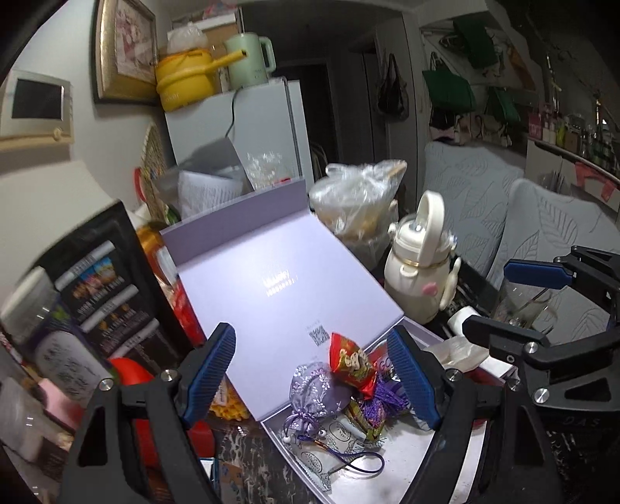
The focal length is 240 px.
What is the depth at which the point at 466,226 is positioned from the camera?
25.05 inches

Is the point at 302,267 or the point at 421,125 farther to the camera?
the point at 421,125

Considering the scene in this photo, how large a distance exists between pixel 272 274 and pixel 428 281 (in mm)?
199

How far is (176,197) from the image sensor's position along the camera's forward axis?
0.423 m

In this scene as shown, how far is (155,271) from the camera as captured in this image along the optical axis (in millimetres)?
380

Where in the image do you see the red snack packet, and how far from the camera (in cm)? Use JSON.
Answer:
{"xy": [350, 363], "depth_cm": 19.9}

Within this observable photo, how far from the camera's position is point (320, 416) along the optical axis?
184 millimetres

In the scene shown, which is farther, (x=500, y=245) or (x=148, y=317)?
(x=500, y=245)

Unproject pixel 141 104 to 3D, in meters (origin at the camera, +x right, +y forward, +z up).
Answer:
(-0.593, 0.542, 0.560)

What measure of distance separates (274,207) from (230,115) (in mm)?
601

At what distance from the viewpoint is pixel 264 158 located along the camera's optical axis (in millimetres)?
564

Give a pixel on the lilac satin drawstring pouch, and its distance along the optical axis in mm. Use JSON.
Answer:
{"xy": [316, 392], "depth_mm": 194}

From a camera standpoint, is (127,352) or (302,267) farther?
(302,267)

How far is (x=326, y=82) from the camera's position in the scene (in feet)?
9.302

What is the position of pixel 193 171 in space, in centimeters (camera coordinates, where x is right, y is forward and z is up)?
(-21.8, 39.1, 17.3)

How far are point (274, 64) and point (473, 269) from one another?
0.996 metres

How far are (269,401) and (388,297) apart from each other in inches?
7.70

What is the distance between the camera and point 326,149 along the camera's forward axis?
3435 mm

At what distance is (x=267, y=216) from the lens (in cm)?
33.7
